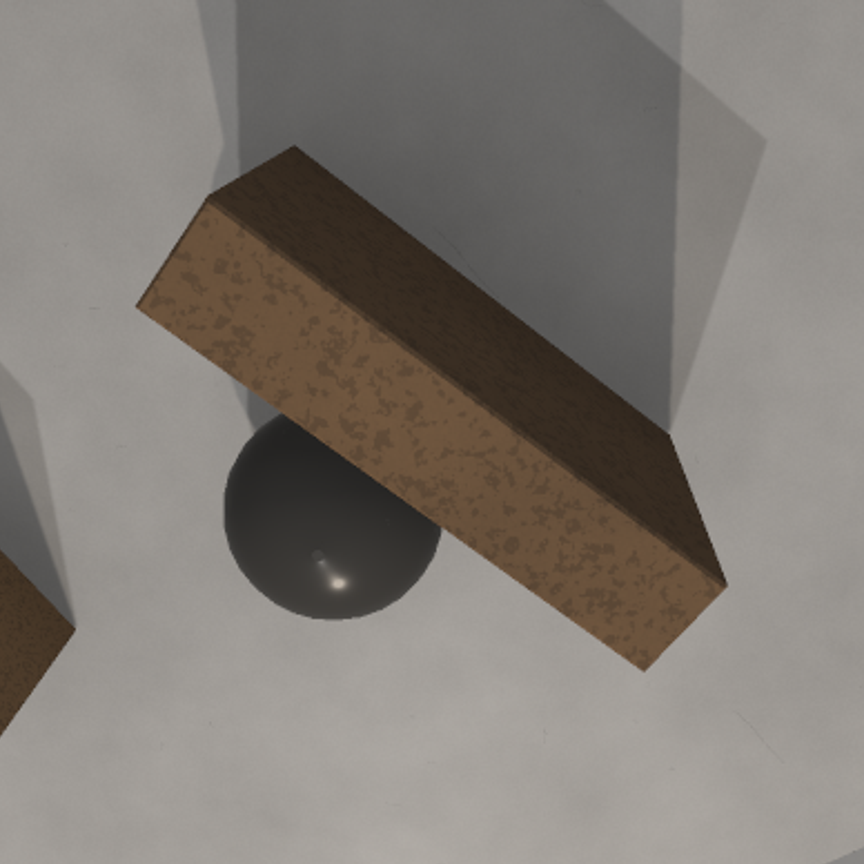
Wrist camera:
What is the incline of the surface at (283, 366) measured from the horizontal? 0°
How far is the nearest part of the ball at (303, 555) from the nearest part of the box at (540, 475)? 0.010 m
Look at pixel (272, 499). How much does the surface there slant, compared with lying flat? 36°
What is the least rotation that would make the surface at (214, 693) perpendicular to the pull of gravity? 0°
